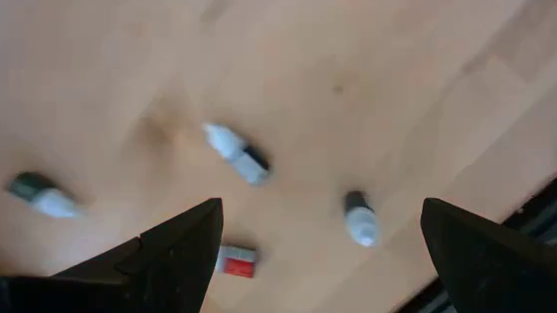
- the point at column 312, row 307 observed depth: 25.0 centimeters.
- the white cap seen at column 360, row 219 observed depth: 19.5 centimeters.
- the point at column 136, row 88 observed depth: 21.1 centimeters.
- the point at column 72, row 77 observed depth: 21.3 centimeters.
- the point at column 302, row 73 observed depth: 19.7 centimeters.
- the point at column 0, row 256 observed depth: 26.3 centimeters.
